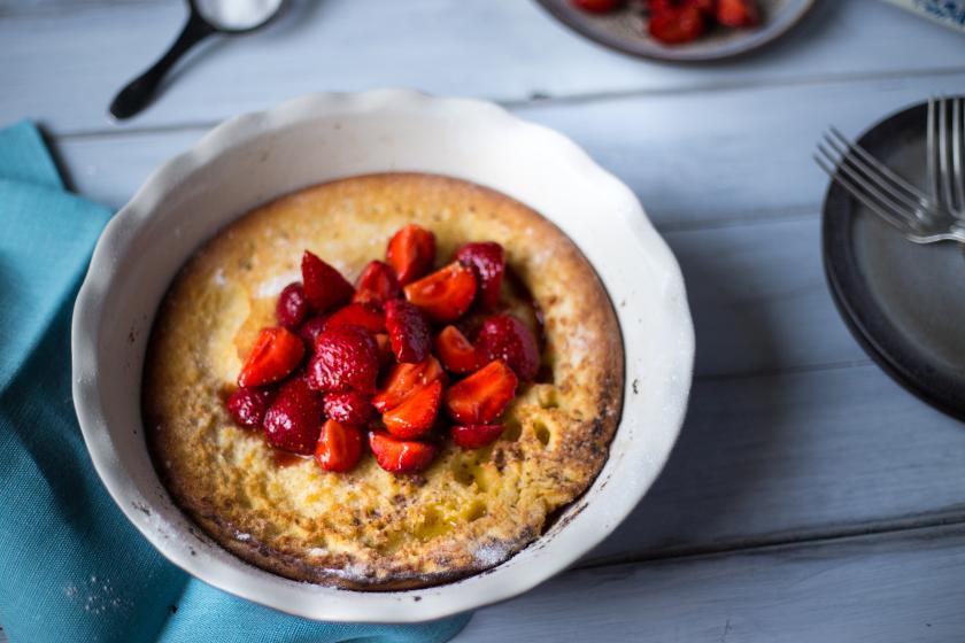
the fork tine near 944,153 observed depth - 69 centimetres
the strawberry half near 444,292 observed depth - 62 centimetres
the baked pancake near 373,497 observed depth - 59 centimetres
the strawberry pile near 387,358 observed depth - 60 centimetres
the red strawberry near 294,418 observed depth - 59 centimetres
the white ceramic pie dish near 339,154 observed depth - 66 centimetres
